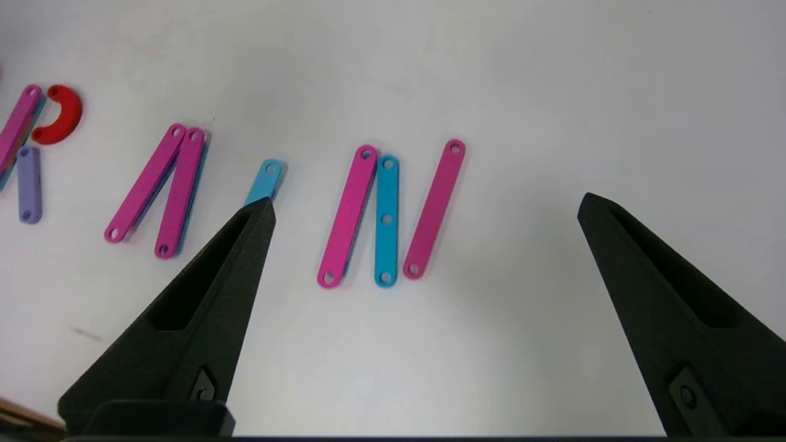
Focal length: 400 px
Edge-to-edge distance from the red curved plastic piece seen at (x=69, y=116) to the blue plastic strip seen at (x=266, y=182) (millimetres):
225
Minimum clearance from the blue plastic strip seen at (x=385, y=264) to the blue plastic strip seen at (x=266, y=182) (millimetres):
85
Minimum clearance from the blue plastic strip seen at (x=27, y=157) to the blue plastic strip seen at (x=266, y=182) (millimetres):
223
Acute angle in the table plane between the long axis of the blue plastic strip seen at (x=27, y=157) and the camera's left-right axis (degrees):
73
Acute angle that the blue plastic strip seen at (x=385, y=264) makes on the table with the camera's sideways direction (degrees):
89
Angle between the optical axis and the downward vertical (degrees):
18
